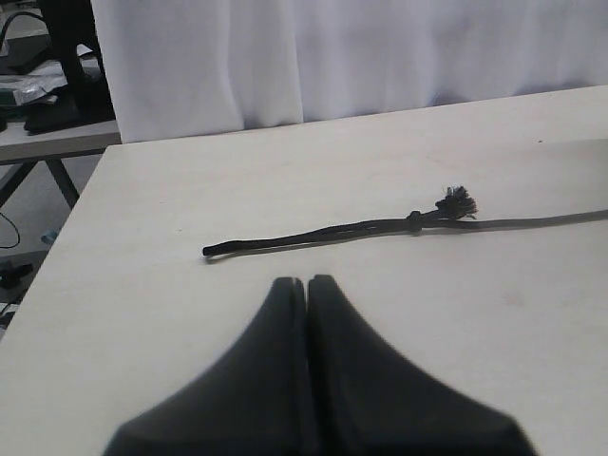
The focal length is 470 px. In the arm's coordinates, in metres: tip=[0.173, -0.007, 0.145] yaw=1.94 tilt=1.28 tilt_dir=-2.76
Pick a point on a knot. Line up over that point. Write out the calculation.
Knot: at (414, 218)
Where the gripper would land: below the image
Gap right in the image ≈ 0.100 m
Gap up in the image ≈ 0.279 m
Image right, in the arm's axes = (cos(yaw), sin(yaw)) = (cos(1.94), sin(1.94)) = (-0.361, 0.933)
Image up, in the arm's axes = (-sin(yaw), cos(yaw)) = (-0.933, -0.361)
Move = gap right × image right + gap up × image up = 0.100 × (-0.361, 0.933) + 0.279 × (-0.933, -0.361) = (-0.296, -0.007) m
New position = tip + move = (0.173, -0.007) + (-0.296, -0.007) = (-0.123, -0.014) m
Distance to move = √((-0.296)² + (-0.007)²) = 0.296 m
Lined up before moving (within 0.02 m)? 0.296 ≥ 0.02, so no
